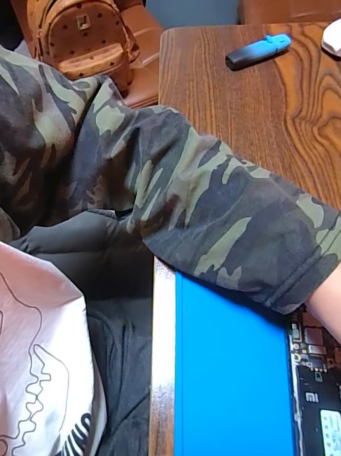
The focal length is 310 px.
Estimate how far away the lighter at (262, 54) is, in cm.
39.3
